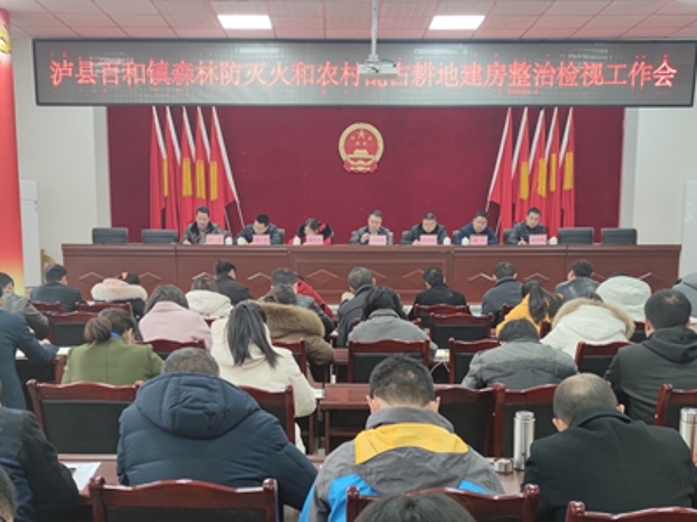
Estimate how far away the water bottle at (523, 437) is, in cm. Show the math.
Edge pixels: (524, 410), (522, 470)
Actual span ≈ 20.3 cm
Span in the image = √((524 − 522)² + (470 − 410)²) = 60 px
Focal length ≈ 780 px
Distance = focal length × actual span / span in the image = 780 × 20.3 / 60 = 263.9 cm
